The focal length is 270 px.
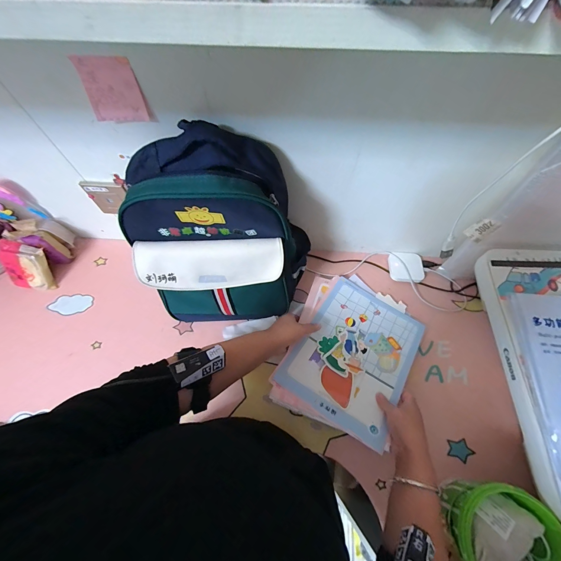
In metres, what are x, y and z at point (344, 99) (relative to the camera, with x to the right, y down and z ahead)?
(0.094, -0.264, 0.397)

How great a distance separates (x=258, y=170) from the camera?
1.288 feet

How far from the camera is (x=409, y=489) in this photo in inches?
14.09

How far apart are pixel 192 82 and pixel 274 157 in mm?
144

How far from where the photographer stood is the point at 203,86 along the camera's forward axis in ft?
1.213

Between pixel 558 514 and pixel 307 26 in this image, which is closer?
pixel 307 26

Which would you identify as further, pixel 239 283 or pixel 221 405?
pixel 221 405

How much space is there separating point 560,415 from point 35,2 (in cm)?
63.4

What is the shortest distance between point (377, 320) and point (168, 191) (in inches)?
18.61

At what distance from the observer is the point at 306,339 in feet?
1.817

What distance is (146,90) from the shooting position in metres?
0.370

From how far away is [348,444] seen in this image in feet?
1.664

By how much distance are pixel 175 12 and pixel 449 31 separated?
0.438 ft

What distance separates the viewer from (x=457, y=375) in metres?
0.557

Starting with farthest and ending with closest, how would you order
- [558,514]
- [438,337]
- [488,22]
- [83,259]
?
[83,259] > [438,337] > [558,514] > [488,22]

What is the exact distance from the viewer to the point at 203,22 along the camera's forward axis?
0.445 ft

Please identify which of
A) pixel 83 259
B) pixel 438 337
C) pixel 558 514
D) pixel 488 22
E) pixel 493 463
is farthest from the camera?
pixel 83 259

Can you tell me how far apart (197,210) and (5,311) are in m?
0.613

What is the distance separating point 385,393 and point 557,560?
272 mm

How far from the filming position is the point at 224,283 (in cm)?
47.0

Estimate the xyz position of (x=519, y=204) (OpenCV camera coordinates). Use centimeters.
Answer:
(39.4, -12.5, 44.8)

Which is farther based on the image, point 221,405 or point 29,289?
point 29,289

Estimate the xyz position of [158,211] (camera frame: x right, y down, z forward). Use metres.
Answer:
(-0.172, -0.097, 0.384)
